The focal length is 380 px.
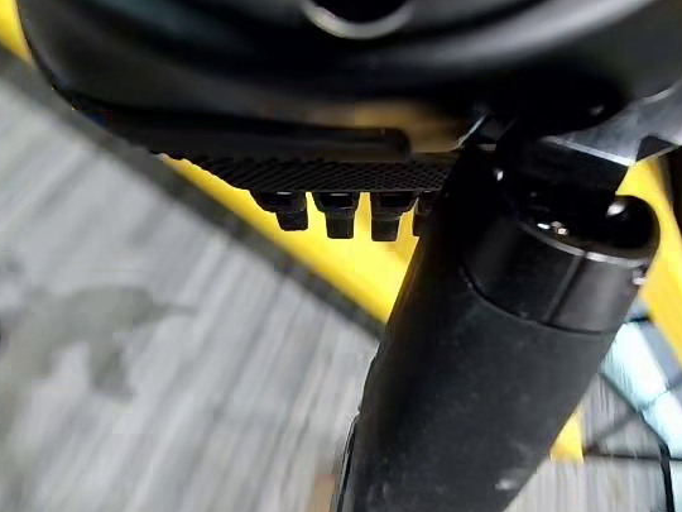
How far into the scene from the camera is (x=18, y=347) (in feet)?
1.808

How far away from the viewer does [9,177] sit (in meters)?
0.584

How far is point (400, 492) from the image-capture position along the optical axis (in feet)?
0.242

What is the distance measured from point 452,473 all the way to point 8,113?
0.771m

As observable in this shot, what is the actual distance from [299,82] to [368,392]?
0.059 meters

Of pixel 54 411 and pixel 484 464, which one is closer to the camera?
pixel 484 464

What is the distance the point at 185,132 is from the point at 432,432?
6.5cm

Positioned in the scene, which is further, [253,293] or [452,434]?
[253,293]

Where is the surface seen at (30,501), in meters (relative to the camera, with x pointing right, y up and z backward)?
(-0.406, -0.322, -0.521)

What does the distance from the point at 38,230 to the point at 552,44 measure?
28.12 inches

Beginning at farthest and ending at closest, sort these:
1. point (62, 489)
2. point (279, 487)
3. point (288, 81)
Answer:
point (279, 487) > point (62, 489) > point (288, 81)

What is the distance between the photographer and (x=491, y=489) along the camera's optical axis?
0.069 metres

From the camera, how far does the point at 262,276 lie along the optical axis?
79.1cm

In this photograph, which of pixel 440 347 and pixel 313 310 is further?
pixel 313 310

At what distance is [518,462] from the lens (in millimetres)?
66

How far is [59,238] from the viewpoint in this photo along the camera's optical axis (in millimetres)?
604

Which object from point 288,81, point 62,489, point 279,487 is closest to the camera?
point 288,81

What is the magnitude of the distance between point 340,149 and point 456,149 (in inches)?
0.82

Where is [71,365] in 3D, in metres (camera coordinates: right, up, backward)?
(-0.387, -0.159, -0.581)

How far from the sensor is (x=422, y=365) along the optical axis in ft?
0.212

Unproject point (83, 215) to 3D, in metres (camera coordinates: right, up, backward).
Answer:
(-0.395, 0.061, -0.629)

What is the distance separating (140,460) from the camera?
59.9 cm

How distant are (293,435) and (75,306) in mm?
433
